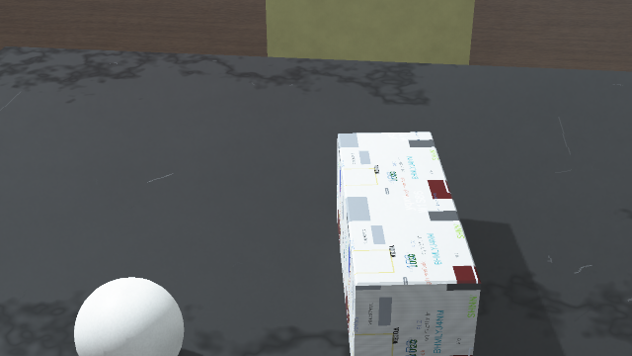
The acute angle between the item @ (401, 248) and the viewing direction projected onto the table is 2°.
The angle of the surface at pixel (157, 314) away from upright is 42°.
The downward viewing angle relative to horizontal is 30°.
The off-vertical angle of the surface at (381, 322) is 0°.
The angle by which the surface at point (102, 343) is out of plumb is 26°.
